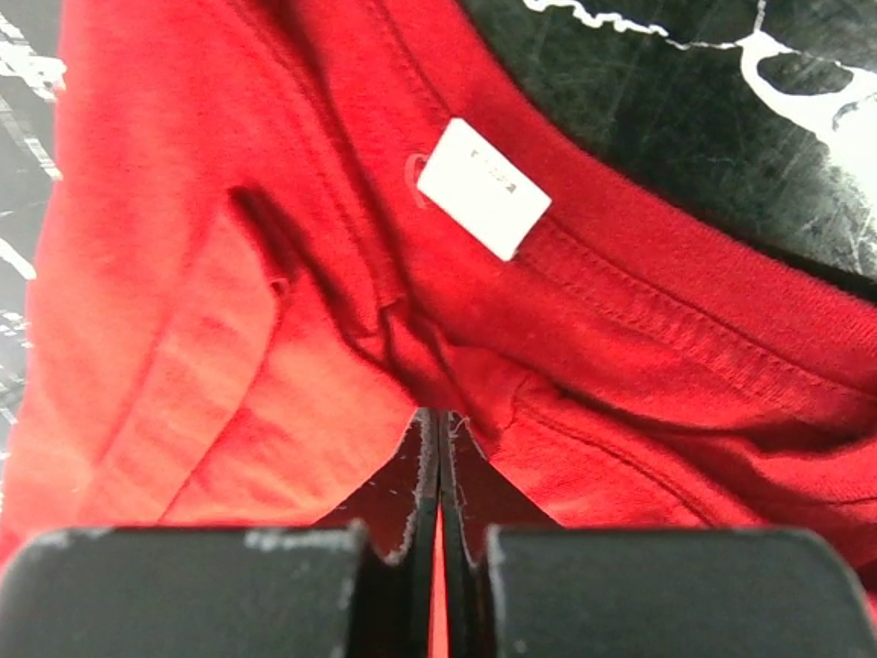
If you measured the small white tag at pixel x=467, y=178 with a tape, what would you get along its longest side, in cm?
It's 2.6 cm long.
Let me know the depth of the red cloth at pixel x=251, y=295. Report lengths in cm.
Roughly 15.1 cm from the viewpoint.
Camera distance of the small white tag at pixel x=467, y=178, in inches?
Its depth is about 4.8 in.
